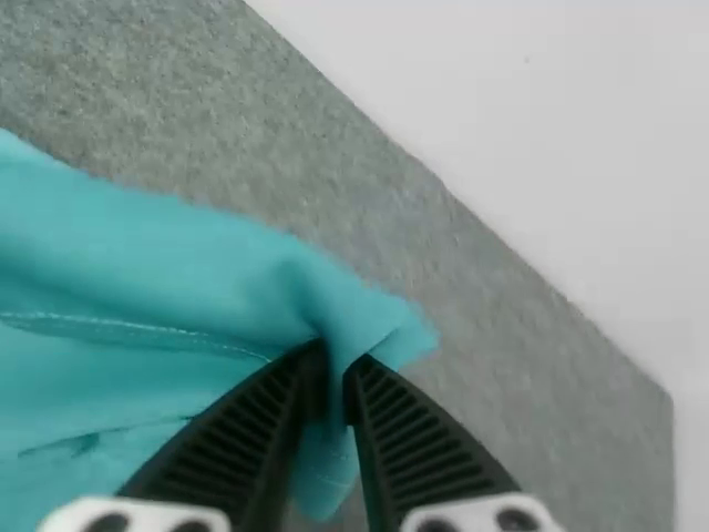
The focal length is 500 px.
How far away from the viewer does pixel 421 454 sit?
0.301 ft

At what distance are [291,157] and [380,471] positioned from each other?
0.305m

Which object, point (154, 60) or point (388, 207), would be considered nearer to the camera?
point (154, 60)

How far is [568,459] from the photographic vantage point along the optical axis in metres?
0.405

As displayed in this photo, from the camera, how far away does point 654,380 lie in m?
0.520

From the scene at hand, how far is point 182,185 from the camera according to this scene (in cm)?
30.9

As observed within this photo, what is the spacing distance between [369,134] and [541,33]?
0.485ft

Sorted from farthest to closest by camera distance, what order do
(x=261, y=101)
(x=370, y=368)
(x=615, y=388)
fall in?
1. (x=615, y=388)
2. (x=261, y=101)
3. (x=370, y=368)

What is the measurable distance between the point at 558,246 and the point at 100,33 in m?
0.410

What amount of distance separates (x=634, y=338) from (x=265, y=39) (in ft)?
1.482

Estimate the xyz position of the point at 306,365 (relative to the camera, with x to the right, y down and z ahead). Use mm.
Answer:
(-14, 24, 119)

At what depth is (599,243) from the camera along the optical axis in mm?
460

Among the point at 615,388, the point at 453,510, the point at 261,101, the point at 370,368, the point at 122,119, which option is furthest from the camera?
the point at 615,388

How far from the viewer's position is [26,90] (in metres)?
0.278

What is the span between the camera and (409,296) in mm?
378

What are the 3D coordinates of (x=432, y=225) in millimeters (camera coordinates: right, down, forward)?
(57, -35, 423)

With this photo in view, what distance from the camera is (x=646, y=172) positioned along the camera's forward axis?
0.397 metres

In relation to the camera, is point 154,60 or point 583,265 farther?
point 583,265

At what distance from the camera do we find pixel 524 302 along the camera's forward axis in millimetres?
450

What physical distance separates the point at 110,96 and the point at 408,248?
228 millimetres

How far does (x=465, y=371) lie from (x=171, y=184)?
0.808ft

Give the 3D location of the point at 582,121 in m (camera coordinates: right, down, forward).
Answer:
(0.170, -0.114, 0.393)
